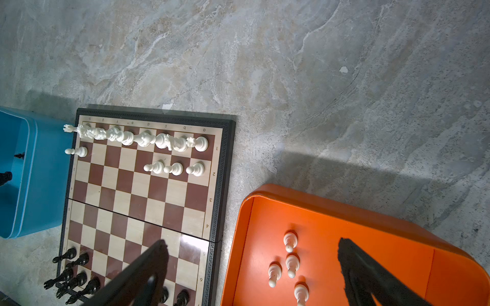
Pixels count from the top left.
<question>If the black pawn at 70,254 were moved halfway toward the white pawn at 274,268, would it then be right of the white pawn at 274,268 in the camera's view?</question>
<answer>no</answer>
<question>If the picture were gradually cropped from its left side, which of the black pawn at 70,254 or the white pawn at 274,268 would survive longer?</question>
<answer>the white pawn</answer>
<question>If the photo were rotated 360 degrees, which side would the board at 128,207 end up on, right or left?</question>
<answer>left</answer>
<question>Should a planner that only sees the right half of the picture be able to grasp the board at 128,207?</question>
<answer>no</answer>
